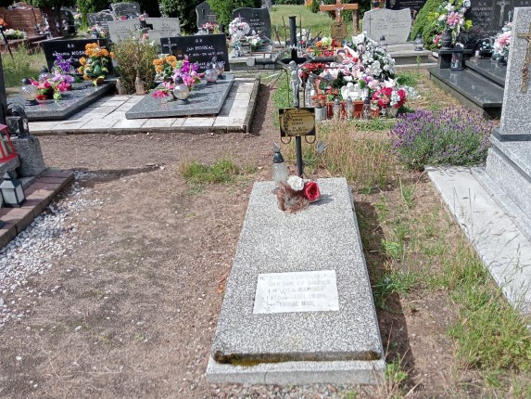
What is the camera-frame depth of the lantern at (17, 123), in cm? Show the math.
Edges: (15, 104), (19, 137)
Physical size across the line of sight ≈ 26.2 cm
Apparent size = √((19 − 15)² + (137 − 104)²) = 33 px
Focal length ≈ 480 px
Depth = focal length × physical size ÷ apparent size = 480 × 26.2 ÷ 33 = 381.1 cm
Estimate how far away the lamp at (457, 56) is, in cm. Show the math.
Edges: (458, 46), (456, 70)
Physical size across the line of sight ≈ 32.2 cm
Apparent size = √((458 − 456)² + (70 − 46)²) = 24 px
Depth = focal length × physical size ÷ apparent size = 480 × 32.2 ÷ 24 = 644.0 cm
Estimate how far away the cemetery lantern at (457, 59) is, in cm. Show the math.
Edges: (458, 44), (456, 70)
Physical size across the line of sight ≈ 34.5 cm
Apparent size = √((458 − 456)² + (70 − 44)²) = 26 px
Depth = focal length × physical size ÷ apparent size = 480 × 34.5 ÷ 26 = 636.9 cm
